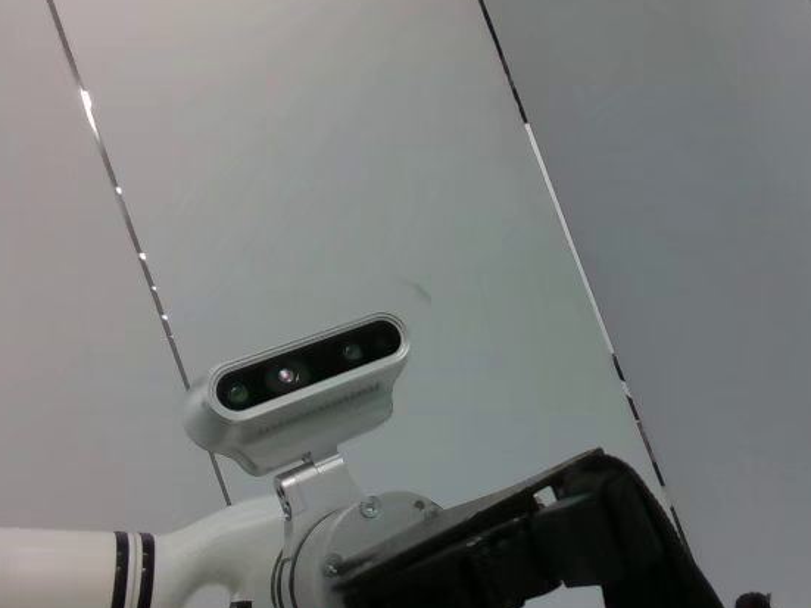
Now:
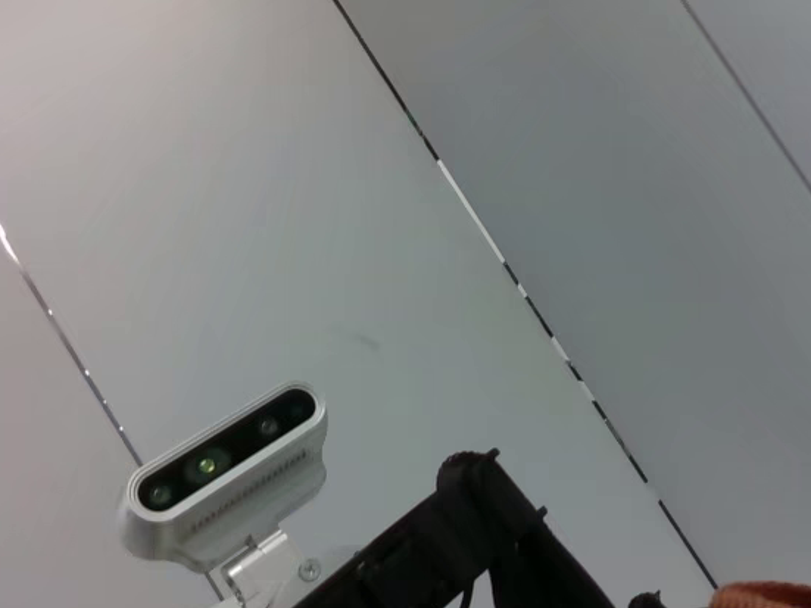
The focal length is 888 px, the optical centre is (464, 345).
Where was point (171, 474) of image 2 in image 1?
[252, 376]
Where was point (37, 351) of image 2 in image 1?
[100, 227]
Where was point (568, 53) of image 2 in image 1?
[689, 46]
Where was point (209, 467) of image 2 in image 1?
[289, 378]
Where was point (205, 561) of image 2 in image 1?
[262, 466]
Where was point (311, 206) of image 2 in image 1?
[393, 144]
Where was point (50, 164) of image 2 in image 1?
[149, 46]
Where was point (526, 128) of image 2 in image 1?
[626, 113]
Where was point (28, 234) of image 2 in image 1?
[114, 111]
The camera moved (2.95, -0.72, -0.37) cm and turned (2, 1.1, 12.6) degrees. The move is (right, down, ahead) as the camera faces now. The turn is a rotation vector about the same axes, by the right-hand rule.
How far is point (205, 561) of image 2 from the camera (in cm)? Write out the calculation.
Match in image 1: (262, 466)
Lens distortion: small
With the camera's turn undone = (262, 466) rotated by (-2, -1.1, -12.6) degrees = (278, 542)
Shift in x = 278 - 205 = 73 px
Pixels from centre = 278 - 464 = -186 px
Depth = (focal length × move right - pixels from centre × move ahead) / shift = (888 × 2.95 - (-186) × (-0.37)) / 73 = (2619.6 - 68.82) / 73 = 2550.78 / 73 = 34.9 cm
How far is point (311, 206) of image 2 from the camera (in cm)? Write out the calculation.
Match in image 1: (393, 144)
Lens distortion: small
With the camera's turn undone = (393, 144) rotated by (-2, -1.1, -12.6) degrees = (338, 198)
Shift in x = 338 - 311 = 27 px
Pixels from centre = 338 - 464 = -126 px
Depth = (focal length × move right - pixels from centre × move ahead) / shift = (888 × 2.95 - (-126) × (-0.37)) / 27 = (2619.6 - 46.62) / 27 = 2572.98 / 27 = 95.3 cm
